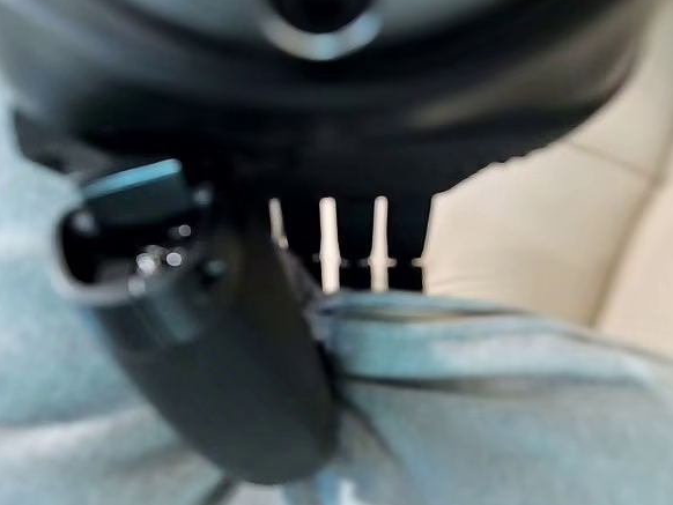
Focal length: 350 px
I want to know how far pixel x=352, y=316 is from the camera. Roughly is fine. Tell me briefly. Measured from the camera, pixel x=352, y=316 is 11cm away.
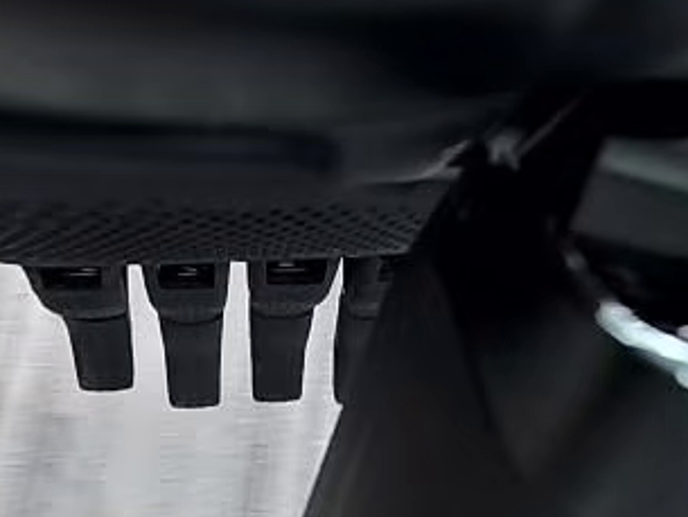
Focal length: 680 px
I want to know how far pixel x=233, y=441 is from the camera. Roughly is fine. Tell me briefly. Measured from the camera, pixel x=233, y=441 is 57cm away.
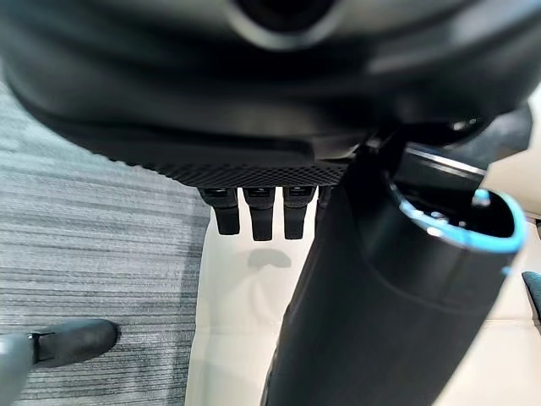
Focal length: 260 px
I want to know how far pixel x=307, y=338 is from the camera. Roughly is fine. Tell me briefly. Measured from the camera, pixel x=307, y=338 is 8cm away.
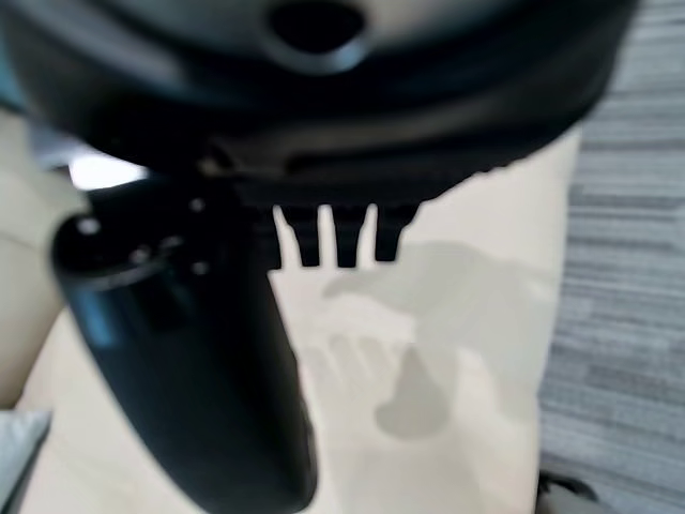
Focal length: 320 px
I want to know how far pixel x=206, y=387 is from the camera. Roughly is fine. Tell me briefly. Measured from the camera, pixel x=206, y=387 is 7cm away.
